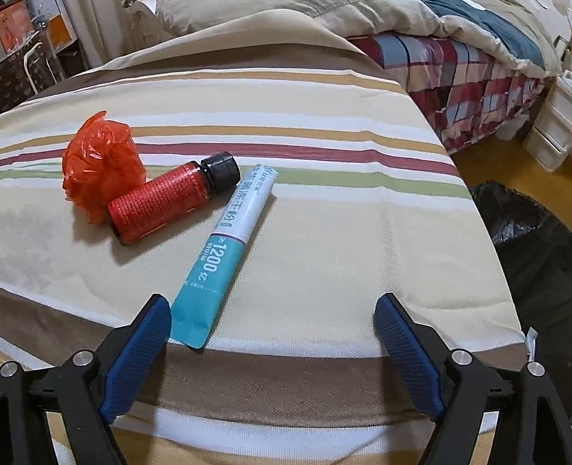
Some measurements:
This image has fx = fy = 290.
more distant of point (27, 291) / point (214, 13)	point (214, 13)
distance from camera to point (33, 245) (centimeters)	13
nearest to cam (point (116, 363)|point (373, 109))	point (116, 363)
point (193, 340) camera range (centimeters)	10
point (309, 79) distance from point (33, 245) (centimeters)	25
